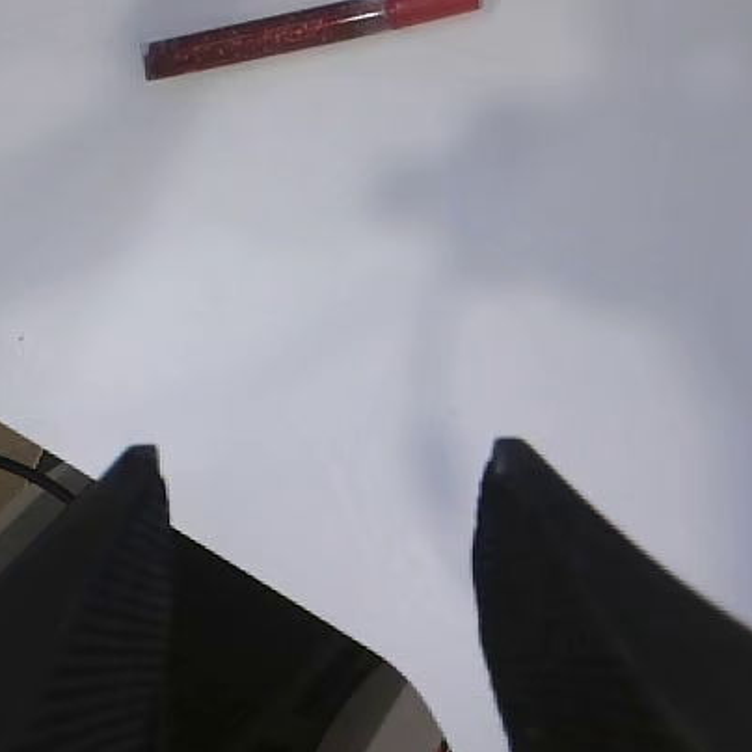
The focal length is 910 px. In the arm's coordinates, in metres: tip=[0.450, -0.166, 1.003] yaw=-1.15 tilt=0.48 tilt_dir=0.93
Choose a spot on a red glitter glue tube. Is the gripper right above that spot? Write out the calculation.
Red glitter glue tube: pixel (402, 8)
Where the gripper would land: (451, 341)
Gap right in the picture ~ -0.017 m
Gap up in the picture ~ 0.121 m
Picture right, in the arm's axes = (cos(yaw), sin(yaw)) = (cos(-1.15), sin(-1.15)) = (0.408, -0.913)
Picture up, in the arm's axes = (-sin(yaw), cos(yaw)) = (0.913, 0.408)
Move = gap right * picture right + gap up * picture up = -0.017 * (0.408, -0.913) + 0.121 * (0.913, 0.408) = (0.104, 0.065) m
Goal = tip + move = (0.450, -0.166) + (0.104, 0.065) = (0.554, -0.101) m
Length of the move = sqrt(0.104**2 + 0.065**2) = 0.123 m
Lined up (within 0.02 m)? 0.123 >= 0.02, so no
